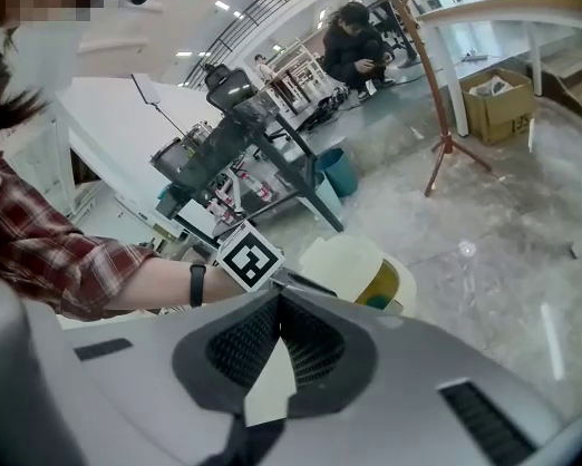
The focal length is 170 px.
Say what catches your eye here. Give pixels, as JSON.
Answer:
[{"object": "lid", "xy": [346, 261]}]

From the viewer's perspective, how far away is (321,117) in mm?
1490

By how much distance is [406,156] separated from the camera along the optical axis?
3.237ft

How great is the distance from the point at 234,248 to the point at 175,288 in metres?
0.116

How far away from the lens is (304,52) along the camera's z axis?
3.774 meters

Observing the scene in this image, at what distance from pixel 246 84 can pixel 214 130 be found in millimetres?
1436

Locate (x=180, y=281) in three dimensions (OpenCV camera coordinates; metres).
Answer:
(-0.160, 0.075, 0.218)

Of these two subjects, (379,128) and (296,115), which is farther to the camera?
(296,115)

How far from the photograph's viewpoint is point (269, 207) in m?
1.052

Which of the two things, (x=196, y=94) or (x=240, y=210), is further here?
(x=196, y=94)

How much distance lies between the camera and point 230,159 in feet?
2.231

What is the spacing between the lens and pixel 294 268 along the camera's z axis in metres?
1.147

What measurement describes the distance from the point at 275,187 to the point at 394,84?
1412 mm

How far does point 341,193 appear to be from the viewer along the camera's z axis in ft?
3.783

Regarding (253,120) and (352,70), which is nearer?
(253,120)

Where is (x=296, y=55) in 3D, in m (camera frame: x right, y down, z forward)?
(0.271, -5.946, 3.862)

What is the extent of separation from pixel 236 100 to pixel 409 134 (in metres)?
1.697

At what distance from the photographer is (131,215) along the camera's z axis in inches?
145.07
